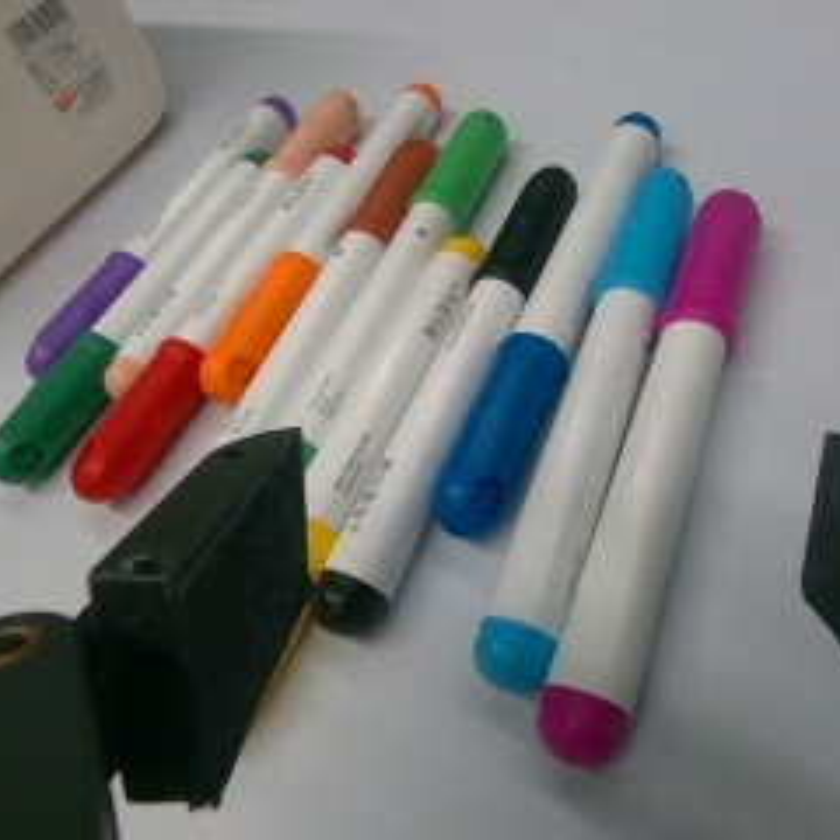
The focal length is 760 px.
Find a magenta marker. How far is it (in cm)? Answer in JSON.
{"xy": [600, 666], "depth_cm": 12.9}
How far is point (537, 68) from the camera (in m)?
0.272
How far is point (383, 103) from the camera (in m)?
0.287
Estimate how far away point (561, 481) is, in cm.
15.2
